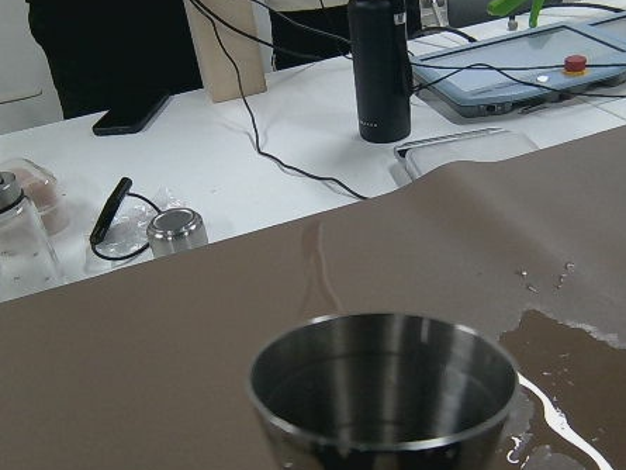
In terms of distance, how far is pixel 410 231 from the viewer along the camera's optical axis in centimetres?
48.9

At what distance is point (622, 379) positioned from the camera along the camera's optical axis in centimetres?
34.2

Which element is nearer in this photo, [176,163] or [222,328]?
[222,328]

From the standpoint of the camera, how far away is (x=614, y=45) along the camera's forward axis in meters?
0.982

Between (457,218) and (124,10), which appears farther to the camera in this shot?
(124,10)

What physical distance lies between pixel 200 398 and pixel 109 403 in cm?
5.4

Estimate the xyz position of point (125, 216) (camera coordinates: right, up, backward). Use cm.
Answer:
(-21.8, 2.2, -76.7)

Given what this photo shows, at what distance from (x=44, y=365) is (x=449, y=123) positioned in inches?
25.37

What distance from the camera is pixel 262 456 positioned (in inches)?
13.06

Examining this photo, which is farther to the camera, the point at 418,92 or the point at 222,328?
the point at 418,92

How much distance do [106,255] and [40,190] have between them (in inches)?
4.95

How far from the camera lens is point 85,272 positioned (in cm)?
68.8

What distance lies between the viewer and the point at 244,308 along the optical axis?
43.7 cm

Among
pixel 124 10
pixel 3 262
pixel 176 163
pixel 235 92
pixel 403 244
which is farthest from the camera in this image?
pixel 124 10

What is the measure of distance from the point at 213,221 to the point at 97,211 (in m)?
0.159

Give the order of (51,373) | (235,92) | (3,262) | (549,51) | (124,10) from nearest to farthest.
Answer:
(51,373), (3,262), (549,51), (235,92), (124,10)

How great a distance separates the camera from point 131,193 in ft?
2.666

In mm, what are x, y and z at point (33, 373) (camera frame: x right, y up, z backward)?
(-174, -86, -409)

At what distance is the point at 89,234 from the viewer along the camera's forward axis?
758 millimetres

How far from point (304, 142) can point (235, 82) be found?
23.7cm

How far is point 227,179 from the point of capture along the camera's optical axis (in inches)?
32.93

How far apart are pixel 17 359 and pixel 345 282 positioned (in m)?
0.218

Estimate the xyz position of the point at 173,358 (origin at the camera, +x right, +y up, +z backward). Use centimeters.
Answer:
(-8.6, -7.6, -40.4)
